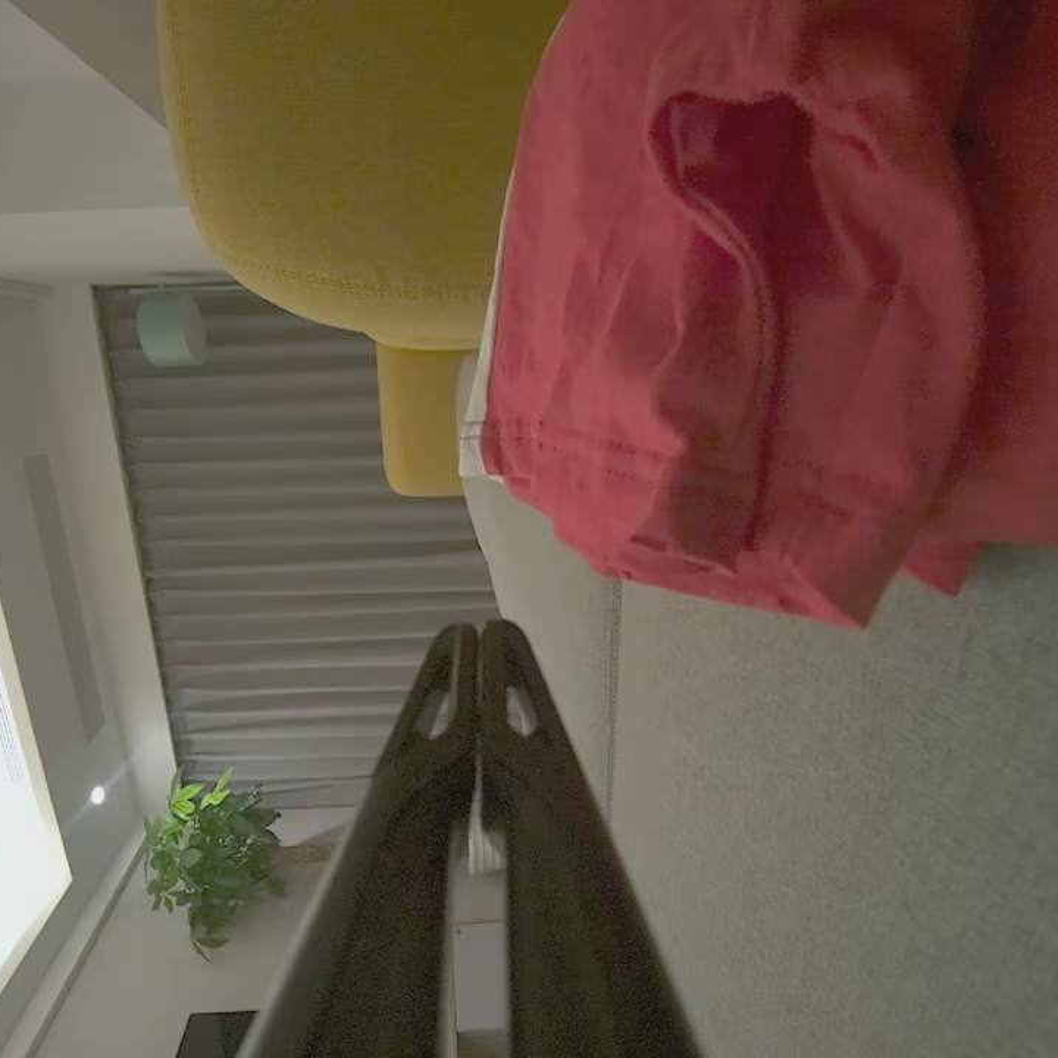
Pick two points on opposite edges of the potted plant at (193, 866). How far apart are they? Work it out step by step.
True span: about 72.6 cm
Opposite edges: (151, 906), (262, 803)
Span in pixels = sqrt((262 - 151)^2 + (906 - 803)^2) = 151 px
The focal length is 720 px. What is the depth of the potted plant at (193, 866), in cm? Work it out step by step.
Distance from the camera = focal length * true span / span in pixels = 720 * 72.6 / 151 = 346.2 cm
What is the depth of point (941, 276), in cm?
10.4
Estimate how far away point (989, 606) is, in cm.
14.7
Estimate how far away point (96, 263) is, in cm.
278.5
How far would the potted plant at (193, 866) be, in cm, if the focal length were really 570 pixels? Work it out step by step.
Distance from the camera = focal length * true span / span in pixels = 570 * 72.6 / 151 = 274.1 cm
